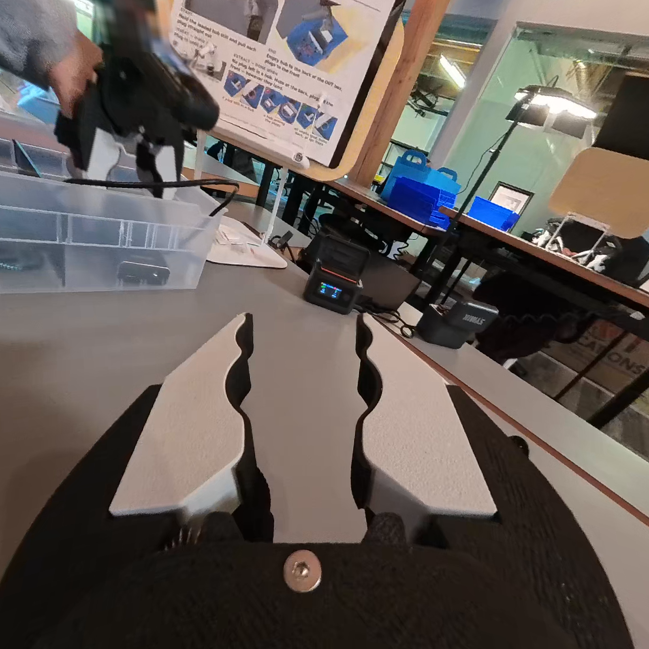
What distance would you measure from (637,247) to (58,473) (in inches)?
92.23

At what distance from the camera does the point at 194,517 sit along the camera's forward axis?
0.06 metres

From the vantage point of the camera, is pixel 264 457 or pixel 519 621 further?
pixel 264 457

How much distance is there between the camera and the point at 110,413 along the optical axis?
0.674ft

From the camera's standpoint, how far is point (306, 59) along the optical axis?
0.48 metres

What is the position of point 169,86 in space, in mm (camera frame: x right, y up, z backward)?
(-125, 188, -266)

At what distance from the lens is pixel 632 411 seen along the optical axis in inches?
116.64

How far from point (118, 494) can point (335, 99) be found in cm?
55.3

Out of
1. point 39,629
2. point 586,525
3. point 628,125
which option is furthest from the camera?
point 628,125

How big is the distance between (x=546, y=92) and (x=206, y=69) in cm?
142.6

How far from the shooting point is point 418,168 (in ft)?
6.85

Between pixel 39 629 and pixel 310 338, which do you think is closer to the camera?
pixel 39 629

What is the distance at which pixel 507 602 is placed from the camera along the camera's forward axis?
0.151ft

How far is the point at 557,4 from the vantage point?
121.83 inches

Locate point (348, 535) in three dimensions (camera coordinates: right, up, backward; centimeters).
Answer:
(1.4, -13.6, -20.1)

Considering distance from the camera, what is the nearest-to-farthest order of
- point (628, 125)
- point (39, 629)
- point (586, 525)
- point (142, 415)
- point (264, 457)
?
point (39, 629) → point (142, 415) → point (264, 457) → point (586, 525) → point (628, 125)

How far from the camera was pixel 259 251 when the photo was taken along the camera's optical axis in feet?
1.89

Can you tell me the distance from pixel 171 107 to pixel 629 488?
2.012 feet

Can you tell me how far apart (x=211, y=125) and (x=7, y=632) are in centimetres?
33.8

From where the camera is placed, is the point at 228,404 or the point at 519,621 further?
the point at 228,404

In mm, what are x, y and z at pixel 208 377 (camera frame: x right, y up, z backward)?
(-35, -16, -93)

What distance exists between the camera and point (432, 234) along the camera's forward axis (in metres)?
1.81

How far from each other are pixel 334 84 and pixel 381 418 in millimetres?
538
